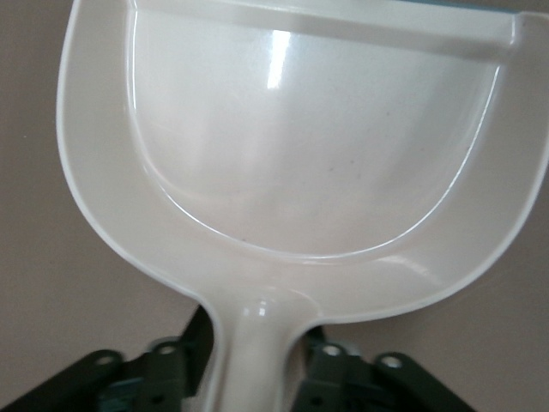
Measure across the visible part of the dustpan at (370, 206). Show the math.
Real size ≈ 23.6 cm
Endpoints: (79, 206), (531, 206)
Apparent size = 531 - 79 = 452 px
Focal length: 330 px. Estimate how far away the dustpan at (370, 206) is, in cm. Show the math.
Depth = focal length * real size / apparent size = 330 * 23.6 / 452 = 17.2 cm
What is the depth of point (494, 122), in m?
0.184
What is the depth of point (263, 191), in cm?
19.2
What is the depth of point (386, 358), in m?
0.111
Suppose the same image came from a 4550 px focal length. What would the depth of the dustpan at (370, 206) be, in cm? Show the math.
Depth = focal length * real size / apparent size = 4550 * 23.6 / 452 = 237.6 cm
